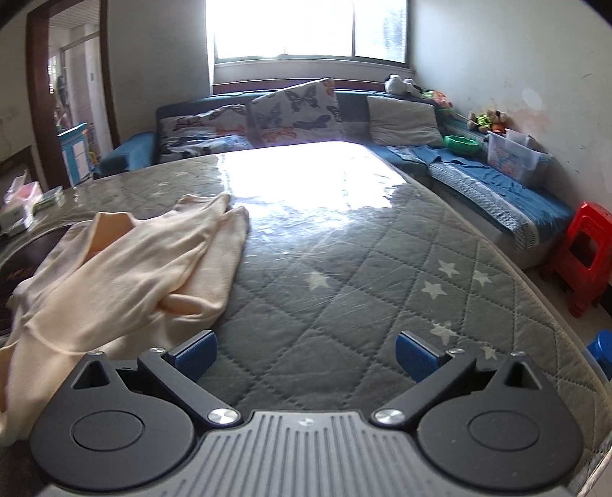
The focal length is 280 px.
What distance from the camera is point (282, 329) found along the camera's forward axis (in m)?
0.20

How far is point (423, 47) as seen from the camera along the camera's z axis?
2.10 metres

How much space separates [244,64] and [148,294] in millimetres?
2677

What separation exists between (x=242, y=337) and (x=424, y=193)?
1.115 ft

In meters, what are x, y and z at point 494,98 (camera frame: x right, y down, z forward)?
(1.458, -1.298, 1.557)

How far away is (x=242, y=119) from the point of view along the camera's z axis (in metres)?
1.70

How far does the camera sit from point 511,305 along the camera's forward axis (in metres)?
0.21

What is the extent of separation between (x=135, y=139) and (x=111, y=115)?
0.54 meters

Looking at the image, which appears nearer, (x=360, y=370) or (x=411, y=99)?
(x=360, y=370)

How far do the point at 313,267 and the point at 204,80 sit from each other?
2084 millimetres

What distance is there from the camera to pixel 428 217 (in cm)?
33.4

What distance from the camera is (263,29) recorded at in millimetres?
2000

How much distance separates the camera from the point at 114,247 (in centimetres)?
22.7

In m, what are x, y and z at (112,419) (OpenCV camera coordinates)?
(-0.040, 0.032, 0.043)

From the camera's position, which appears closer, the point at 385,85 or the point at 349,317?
the point at 349,317

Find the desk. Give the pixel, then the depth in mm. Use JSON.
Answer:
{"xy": [344, 267], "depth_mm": 254}

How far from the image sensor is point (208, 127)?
1.63m

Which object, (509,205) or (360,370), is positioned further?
(509,205)
